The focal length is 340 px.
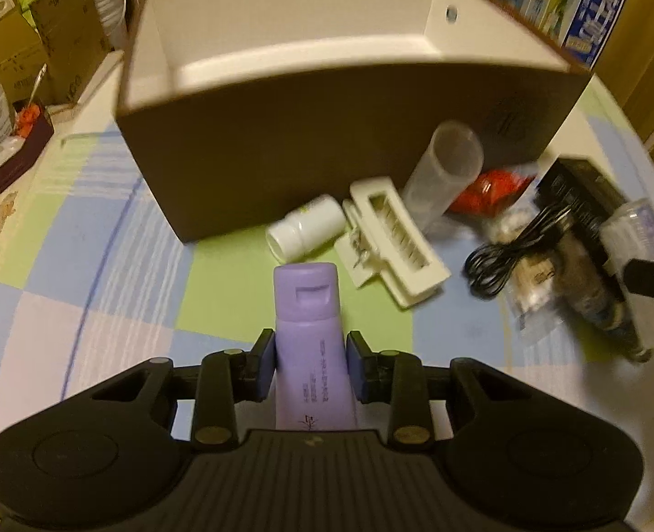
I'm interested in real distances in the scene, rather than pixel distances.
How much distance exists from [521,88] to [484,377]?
0.200 meters

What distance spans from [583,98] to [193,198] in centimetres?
57.7

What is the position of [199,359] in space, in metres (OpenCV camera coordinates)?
(-0.076, 0.056, 0.188)

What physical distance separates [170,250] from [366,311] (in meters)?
0.140

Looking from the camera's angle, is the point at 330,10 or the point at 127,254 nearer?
the point at 127,254

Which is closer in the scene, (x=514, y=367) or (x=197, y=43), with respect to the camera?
(x=514, y=367)

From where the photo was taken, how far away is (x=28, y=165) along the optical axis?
1.915 feet

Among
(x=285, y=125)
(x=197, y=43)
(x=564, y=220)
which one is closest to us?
(x=285, y=125)

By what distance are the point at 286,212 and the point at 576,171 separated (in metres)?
0.237

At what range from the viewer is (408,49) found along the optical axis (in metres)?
0.358

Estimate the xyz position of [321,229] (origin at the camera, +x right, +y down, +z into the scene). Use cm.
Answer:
(-0.3, -2.3, 21.4)

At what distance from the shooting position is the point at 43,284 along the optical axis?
0.195 metres

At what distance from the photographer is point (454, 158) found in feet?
0.682

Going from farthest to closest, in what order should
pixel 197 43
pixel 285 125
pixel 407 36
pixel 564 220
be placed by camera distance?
pixel 407 36 > pixel 197 43 > pixel 564 220 > pixel 285 125

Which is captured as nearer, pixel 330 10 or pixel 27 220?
pixel 27 220

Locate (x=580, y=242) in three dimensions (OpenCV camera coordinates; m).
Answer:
(0.206, -0.018, 0.219)

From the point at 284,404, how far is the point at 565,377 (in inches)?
8.10

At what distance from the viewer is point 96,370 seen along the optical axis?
0.574 feet

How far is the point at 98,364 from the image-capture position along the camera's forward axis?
0.582 ft

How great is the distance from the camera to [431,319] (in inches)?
8.36

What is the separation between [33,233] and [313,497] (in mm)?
310

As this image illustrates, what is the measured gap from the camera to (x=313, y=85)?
0.465ft

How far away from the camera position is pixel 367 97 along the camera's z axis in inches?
6.24
